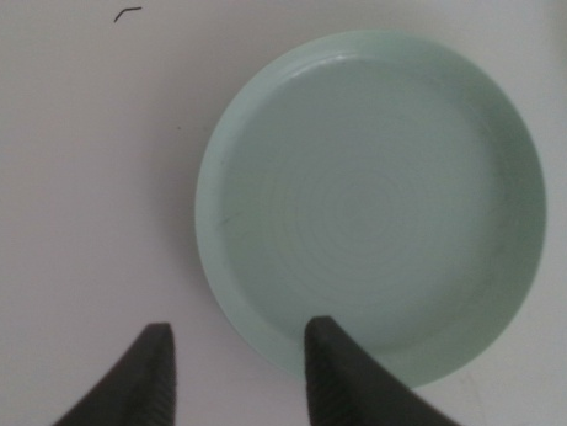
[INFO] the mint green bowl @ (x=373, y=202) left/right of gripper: right
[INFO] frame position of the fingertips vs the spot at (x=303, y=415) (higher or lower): higher
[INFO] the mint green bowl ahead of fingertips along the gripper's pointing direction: 0.189 meters
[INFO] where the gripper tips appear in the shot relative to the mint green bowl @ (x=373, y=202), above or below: below
